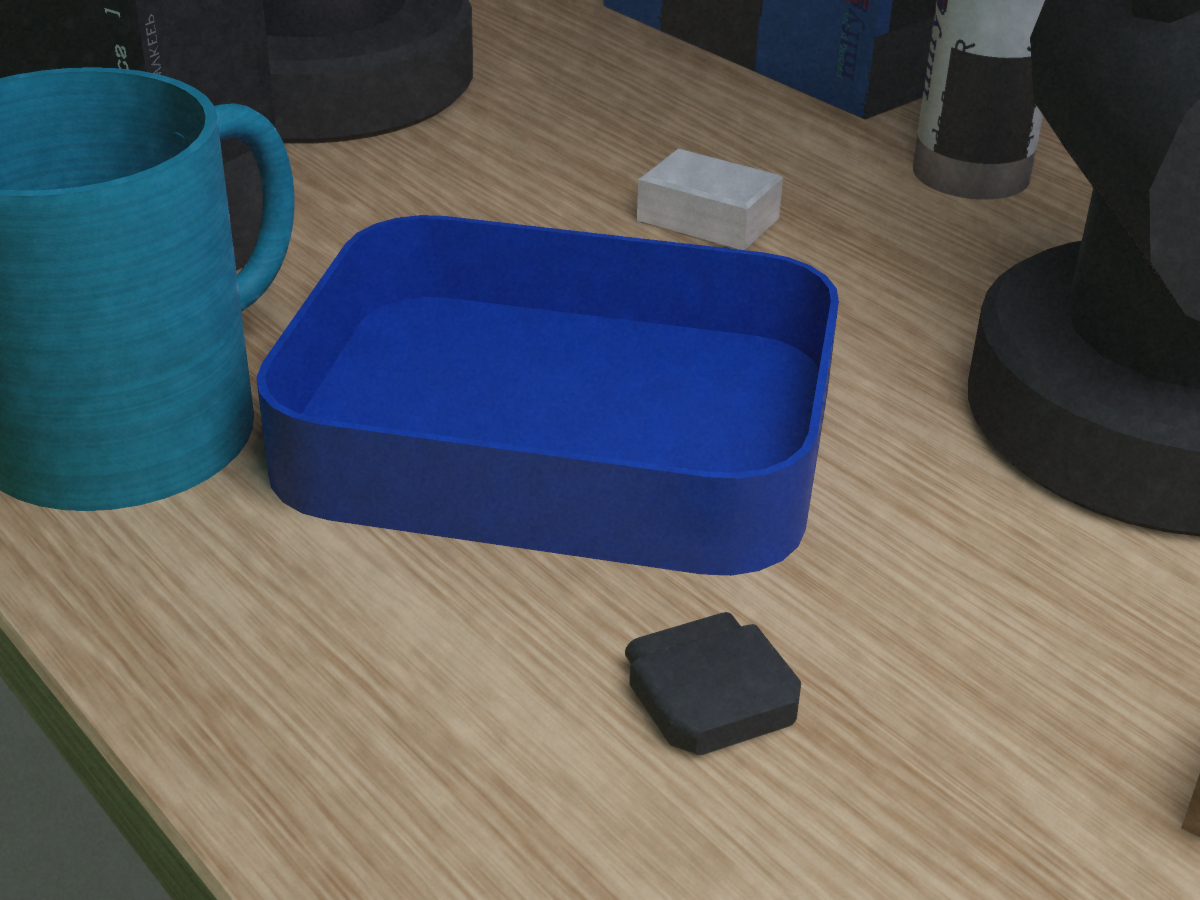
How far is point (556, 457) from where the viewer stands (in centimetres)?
42.3

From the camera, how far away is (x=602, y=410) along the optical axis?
494 mm

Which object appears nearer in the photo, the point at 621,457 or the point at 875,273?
the point at 621,457

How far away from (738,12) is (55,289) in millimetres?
393

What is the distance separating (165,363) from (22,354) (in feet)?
0.12

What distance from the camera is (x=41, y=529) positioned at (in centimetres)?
44.6

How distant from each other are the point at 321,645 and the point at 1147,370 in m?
0.24

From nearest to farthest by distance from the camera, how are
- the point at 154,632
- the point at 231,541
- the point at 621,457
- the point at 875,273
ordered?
the point at 154,632, the point at 231,541, the point at 621,457, the point at 875,273

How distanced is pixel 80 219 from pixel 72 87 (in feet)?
0.26

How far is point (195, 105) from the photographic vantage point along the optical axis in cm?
44.8

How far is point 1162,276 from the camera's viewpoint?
410 mm

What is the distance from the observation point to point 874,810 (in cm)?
36.9

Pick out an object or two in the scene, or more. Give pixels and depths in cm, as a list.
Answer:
- tray (556, 382): 50.6 cm
- mug (125, 285): 41.8 cm

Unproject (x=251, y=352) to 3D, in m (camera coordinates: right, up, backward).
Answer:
(-0.113, 0.032, -0.522)

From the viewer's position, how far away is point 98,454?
17.41 inches

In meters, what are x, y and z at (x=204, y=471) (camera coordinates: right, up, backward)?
(-0.113, -0.006, -0.464)

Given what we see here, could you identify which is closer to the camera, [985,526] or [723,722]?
[723,722]

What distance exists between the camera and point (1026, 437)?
46.6 cm
